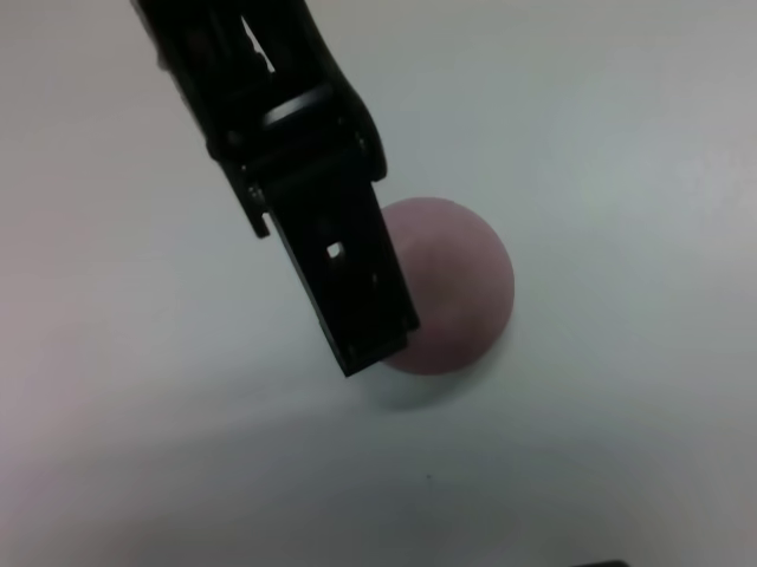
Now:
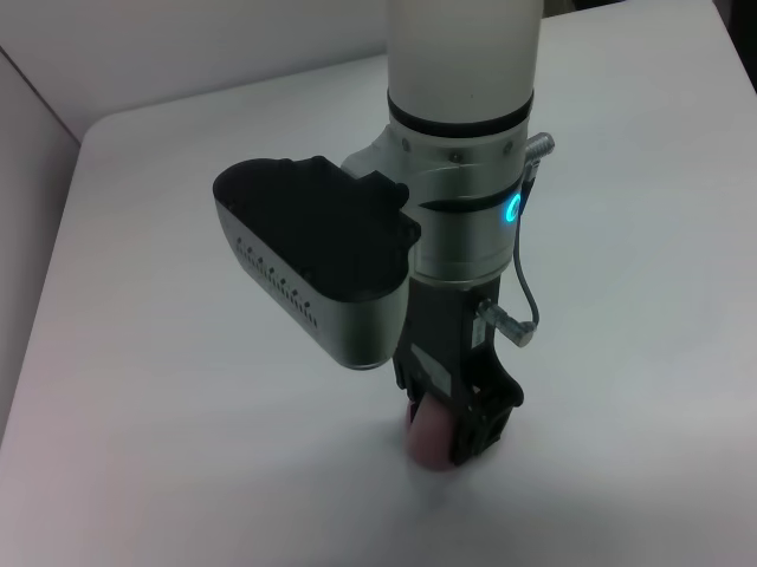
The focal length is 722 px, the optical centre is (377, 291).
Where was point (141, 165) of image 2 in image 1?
out of view
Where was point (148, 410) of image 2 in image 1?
[0, 335]
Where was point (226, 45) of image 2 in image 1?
out of view
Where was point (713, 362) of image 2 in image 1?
out of view
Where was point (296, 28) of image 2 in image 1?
out of view
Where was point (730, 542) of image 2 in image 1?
out of view
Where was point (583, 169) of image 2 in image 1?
out of view
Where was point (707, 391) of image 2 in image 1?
out of view
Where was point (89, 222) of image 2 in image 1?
out of view
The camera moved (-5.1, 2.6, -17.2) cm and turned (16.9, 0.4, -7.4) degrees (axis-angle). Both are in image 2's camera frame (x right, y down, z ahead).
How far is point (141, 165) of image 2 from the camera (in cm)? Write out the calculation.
Match in image 1: out of view, so can't triangulate
Depth ≈ 70.4 cm
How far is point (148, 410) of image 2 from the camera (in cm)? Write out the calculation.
Match in image 1: (0, 335)
Lens distortion: small
Without the rotation = (0, 335) rotated by (-16.9, -0.4, 7.4) degrees = (-44, 505)
Parallax in x = -44 − 148 = -192 px
Pixels from centre = -44 − 377 = -421 px
Depth = (focal length × move right − pixels from centre × move ahead) / parallax = (722 × (-5.1) − (-421) × (-17.2)) / (-192) = (-3682.2 − 7241.2) / (-192) = -10923.4 / (-192) = 56.9 cm
